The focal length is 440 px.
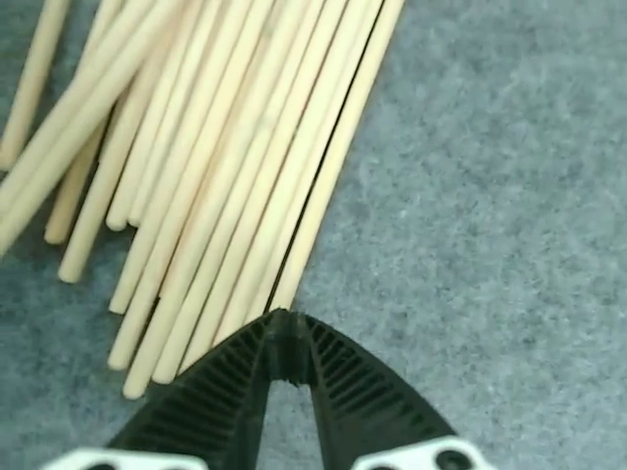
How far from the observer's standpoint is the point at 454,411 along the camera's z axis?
0.478 feet

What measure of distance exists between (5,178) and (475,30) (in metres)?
0.154

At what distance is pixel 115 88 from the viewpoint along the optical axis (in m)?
0.131

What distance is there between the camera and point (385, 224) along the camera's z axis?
0.143m

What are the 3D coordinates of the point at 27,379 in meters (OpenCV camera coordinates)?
(-0.091, 0.044, 0.135)

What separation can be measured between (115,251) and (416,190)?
0.097 meters

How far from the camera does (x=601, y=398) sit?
5.88 inches

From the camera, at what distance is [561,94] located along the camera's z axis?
149mm

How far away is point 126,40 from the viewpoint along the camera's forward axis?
13.2cm

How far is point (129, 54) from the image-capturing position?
5.27 inches

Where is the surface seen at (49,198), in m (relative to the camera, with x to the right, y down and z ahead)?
(-0.085, -0.011, 0.136)

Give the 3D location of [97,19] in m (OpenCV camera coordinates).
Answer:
(-0.069, -0.066, 0.134)

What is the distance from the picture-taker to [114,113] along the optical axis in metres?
0.136

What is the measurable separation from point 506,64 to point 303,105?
0.226ft

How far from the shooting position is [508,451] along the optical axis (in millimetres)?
147

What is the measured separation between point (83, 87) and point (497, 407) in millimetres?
163

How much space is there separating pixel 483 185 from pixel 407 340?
0.057 m

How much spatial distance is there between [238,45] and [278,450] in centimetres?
12.8
